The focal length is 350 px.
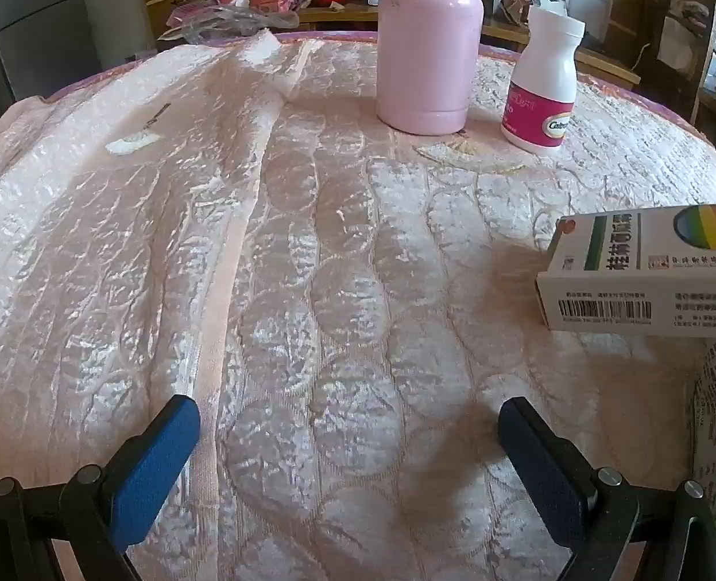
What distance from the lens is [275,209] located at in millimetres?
159

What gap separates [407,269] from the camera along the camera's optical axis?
0.137m

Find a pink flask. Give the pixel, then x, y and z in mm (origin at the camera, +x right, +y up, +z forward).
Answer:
(429, 46), at (42, 141, 166)

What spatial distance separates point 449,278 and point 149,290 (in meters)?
0.123

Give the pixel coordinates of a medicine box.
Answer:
[659, 275]

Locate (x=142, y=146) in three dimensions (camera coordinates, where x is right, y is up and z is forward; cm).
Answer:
(-15.9, 10.9, 21.2)

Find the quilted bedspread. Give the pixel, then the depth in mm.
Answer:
(297,275), 135 mm

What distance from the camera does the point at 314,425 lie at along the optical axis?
0.100 metres

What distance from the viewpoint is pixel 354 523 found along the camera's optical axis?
8.2 cm

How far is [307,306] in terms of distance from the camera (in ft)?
0.415

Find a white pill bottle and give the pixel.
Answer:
(544, 86)

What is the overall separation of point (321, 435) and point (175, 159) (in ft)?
0.628

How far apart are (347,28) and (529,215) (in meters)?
1.228

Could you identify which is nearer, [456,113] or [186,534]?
[186,534]

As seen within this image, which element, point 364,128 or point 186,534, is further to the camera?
point 364,128

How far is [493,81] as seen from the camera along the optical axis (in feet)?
0.980

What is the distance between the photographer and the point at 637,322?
3.63 inches

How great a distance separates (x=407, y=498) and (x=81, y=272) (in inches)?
6.83

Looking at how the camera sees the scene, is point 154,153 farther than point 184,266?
Yes

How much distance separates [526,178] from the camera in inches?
7.23

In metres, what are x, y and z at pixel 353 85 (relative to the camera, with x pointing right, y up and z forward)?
(-0.003, 0.175, 0.265)
